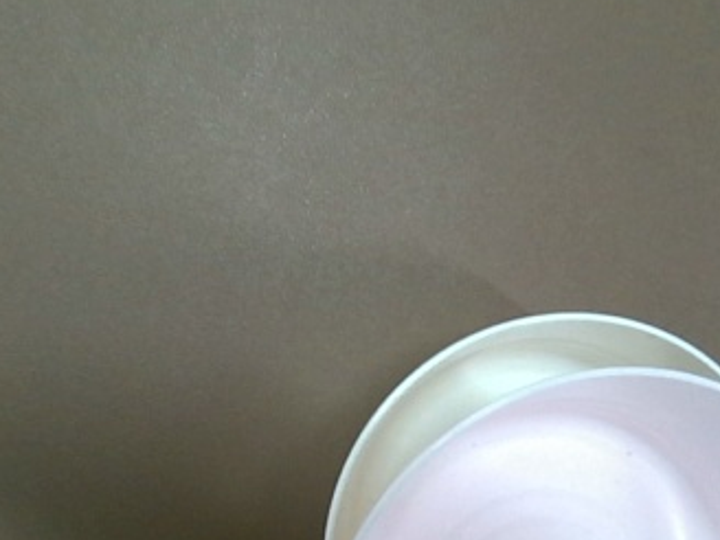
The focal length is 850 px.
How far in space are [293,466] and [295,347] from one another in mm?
33

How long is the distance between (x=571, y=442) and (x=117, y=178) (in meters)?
0.132

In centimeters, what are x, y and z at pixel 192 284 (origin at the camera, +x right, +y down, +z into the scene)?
(-4.4, 0.4, 22.7)

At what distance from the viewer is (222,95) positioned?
228 mm

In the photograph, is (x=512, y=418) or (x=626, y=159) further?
(x=626, y=159)

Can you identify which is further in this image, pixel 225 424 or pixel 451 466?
pixel 225 424

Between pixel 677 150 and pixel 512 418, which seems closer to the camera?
pixel 512 418

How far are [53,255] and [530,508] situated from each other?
136mm

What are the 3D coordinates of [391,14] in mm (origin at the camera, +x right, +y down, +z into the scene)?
(9, -67, 233)

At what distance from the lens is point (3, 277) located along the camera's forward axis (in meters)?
0.221

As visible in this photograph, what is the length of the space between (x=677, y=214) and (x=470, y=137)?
0.207 feet

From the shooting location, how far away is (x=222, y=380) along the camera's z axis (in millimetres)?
228

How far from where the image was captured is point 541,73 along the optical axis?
0.237 meters

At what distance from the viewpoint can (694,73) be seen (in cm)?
24.2

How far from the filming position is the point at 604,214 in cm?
23.9

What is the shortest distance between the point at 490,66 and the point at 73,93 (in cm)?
10.9

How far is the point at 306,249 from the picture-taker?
0.230 metres

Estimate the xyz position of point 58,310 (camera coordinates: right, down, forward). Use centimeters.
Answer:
(-7.8, 1.1, 22.3)

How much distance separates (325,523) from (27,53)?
14.5 cm

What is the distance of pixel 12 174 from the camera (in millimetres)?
222

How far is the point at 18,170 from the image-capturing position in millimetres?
222
